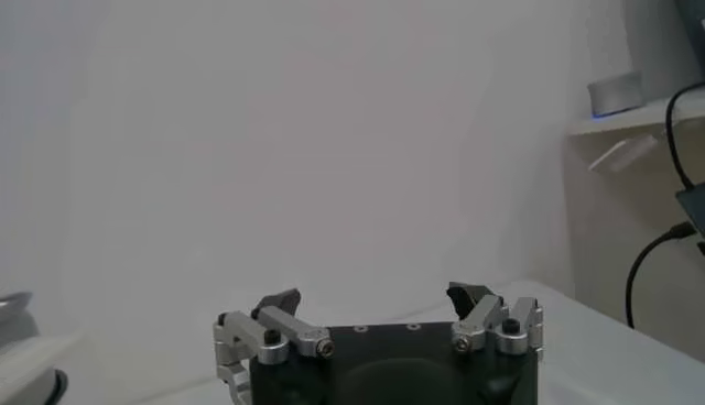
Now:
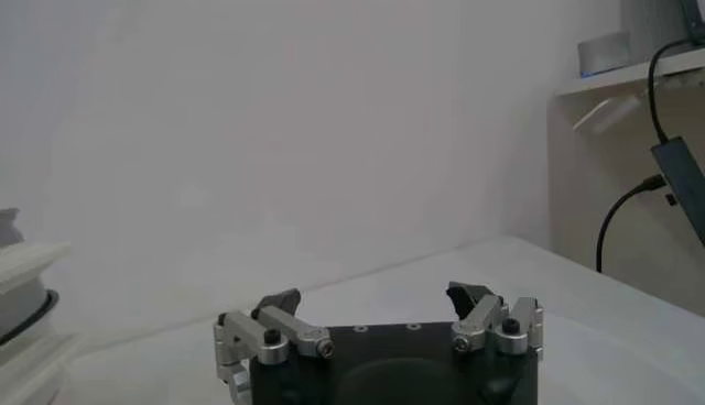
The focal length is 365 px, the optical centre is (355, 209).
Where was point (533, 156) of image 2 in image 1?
[550, 198]
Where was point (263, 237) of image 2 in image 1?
[276, 289]
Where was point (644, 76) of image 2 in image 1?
[662, 118]
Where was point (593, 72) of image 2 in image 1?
[606, 112]
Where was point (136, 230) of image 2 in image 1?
[148, 286]
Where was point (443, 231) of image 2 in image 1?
[460, 278]
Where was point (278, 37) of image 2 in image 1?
[287, 93]
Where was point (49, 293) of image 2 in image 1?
[57, 375]
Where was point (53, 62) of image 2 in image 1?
[73, 127]
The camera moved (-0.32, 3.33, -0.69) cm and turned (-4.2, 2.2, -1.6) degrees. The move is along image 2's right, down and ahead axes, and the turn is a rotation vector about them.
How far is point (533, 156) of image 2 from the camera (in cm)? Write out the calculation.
Same point in image 1: (550, 198)
Lens distortion: small
With the camera's turn undone = (550, 198) rotated by (4.2, -2.2, 1.6) degrees = (534, 177)
Parallax in y = 177 − 156 = 21 px
Pixels from centre = 177 − 209 = -32 px
Depth = (focal length × move down − pixels from centre × move ahead) ÷ parallax = (365 × 3.33 − (-32) × (-0.69)) ÷ 21 = (1215.45 − 22.08) ÷ 21 = 1193.37 ÷ 21 = 56.8 cm
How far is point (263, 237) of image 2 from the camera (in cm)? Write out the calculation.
Same point in image 1: (276, 289)
Lens distortion: small
With the camera's turn undone = (276, 289) rotated by (4.2, -2.2, 1.6) degrees = (260, 260)
Parallax in y = 260 − 237 = 23 px
Pixels from centre = 260 − 209 = 51 px
Depth = (focal length × move down − pixels from centre × move ahead) ÷ parallax = (365 × 3.33 − 51 × (-0.69)) ÷ 23 = (1215.45 − (-35.19)) ÷ 23 = 1250.64 ÷ 23 = 54.4 cm
